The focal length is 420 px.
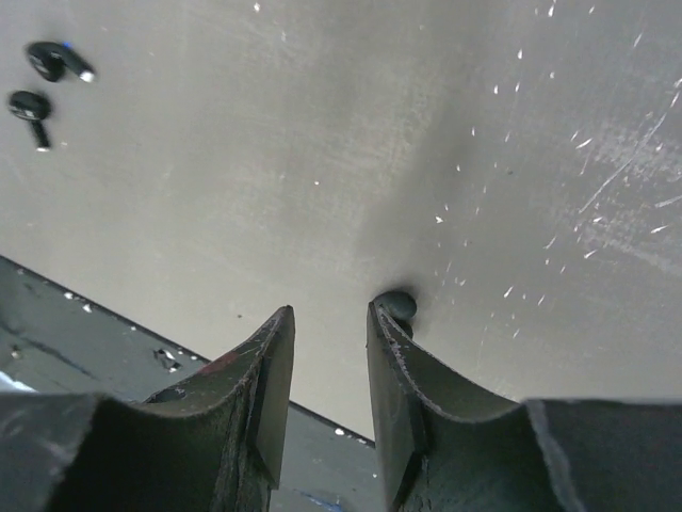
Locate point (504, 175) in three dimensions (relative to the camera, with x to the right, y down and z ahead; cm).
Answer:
(6.1, -3.1, 15.6)

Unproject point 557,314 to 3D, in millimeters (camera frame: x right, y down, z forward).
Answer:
(88, 22, 168)

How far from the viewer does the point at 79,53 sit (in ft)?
0.67

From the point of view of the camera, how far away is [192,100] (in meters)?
0.19

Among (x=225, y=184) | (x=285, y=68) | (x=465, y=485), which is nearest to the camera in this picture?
(x=465, y=485)

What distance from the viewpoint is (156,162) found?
212 millimetres

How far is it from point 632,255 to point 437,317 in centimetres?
7.8

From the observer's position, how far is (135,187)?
22.4cm

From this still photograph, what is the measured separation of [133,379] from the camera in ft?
0.94

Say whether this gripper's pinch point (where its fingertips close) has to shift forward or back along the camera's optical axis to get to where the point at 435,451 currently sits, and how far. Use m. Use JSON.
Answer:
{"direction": "back", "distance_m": 0.093}

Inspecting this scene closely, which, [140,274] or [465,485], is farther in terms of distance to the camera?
[140,274]

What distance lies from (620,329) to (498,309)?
1.80 inches

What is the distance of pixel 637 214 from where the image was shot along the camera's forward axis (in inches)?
5.71

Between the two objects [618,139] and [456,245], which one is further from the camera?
[456,245]

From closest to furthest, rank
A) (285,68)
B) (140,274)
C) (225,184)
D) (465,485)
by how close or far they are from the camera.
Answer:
(465,485) → (285,68) → (225,184) → (140,274)

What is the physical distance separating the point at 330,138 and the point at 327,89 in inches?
0.76

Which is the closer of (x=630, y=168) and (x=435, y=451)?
(x=435, y=451)

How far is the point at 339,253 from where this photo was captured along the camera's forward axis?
0.19 metres

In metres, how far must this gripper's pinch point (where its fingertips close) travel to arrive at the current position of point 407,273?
0.05

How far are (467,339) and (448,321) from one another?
1.2cm

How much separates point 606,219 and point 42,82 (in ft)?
0.90

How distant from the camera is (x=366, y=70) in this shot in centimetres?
15.9

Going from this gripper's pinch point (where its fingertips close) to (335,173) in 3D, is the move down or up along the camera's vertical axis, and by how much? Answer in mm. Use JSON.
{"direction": "up", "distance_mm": 57}

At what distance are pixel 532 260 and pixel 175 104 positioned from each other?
0.568 ft

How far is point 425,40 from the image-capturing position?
14.8 centimetres

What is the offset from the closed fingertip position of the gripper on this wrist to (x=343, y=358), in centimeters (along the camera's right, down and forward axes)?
(0.5, 3.1, 6.8)

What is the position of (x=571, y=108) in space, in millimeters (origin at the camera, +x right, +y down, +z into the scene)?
(78, -51, 140)
